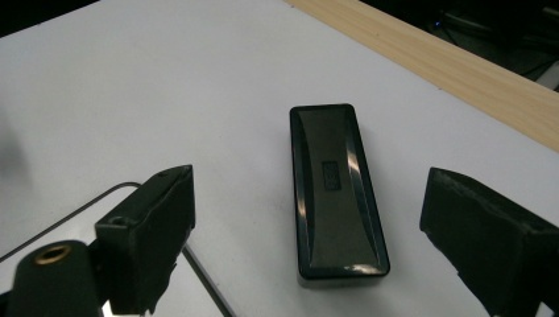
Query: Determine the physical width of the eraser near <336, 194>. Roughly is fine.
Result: 5 cm
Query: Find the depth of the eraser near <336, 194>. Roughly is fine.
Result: 17 cm
